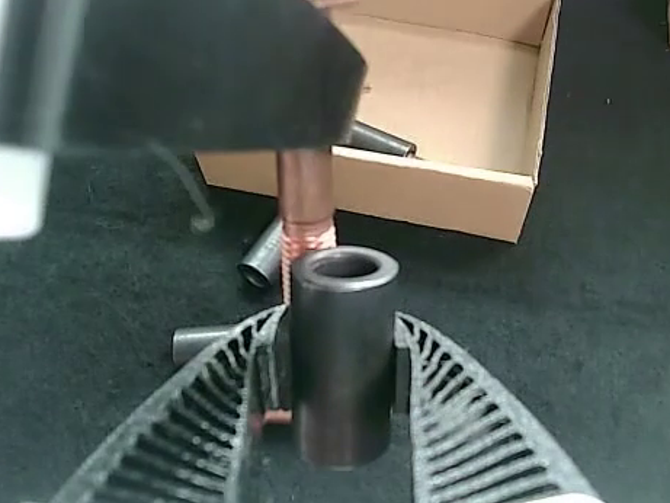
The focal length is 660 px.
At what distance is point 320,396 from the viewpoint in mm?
121

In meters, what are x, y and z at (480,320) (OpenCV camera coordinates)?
(0.064, 0.030, 0.290)

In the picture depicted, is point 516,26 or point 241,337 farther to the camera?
point 516,26

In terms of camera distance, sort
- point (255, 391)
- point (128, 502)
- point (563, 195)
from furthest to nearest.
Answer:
point (563, 195), point (255, 391), point (128, 502)

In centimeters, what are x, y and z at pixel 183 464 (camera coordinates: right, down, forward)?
(-2.0, 2.8, 9.1)

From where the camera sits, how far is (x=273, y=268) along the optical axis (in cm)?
29.3

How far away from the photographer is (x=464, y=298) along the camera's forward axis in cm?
29.6

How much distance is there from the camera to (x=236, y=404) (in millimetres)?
103

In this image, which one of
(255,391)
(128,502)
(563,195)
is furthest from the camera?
(563,195)

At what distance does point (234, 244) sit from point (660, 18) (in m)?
0.298

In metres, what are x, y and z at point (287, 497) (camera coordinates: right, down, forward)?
(-0.018, 0.091, 0.252)

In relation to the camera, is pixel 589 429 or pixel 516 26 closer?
pixel 589 429

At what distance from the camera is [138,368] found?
282 millimetres

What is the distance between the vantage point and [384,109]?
35.6cm

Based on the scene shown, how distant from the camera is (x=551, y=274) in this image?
30.1 centimetres

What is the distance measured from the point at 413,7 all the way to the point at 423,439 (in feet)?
1.088

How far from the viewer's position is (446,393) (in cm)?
10.7

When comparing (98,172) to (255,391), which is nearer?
(255,391)

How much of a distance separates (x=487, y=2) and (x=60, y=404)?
29.5cm

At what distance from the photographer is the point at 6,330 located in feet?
0.965

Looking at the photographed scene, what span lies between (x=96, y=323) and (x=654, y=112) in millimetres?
307

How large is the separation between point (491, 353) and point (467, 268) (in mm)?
44

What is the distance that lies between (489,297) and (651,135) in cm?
14.0
